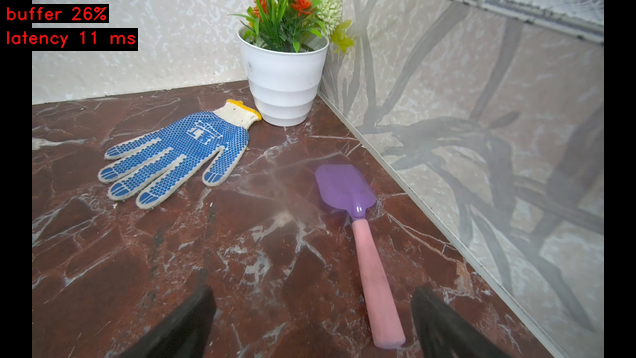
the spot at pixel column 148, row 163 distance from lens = 0.266 m
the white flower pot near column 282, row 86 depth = 0.285 m
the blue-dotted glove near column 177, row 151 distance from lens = 0.283 m
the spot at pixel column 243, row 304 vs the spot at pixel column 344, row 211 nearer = The spot at pixel column 243, row 304
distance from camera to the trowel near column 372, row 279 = 0.183 m
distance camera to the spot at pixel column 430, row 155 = 0.310 m
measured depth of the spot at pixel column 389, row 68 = 0.332 m
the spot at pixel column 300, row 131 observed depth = 0.349 m
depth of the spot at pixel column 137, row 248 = 0.202 m
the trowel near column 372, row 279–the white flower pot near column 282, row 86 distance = 0.251 m
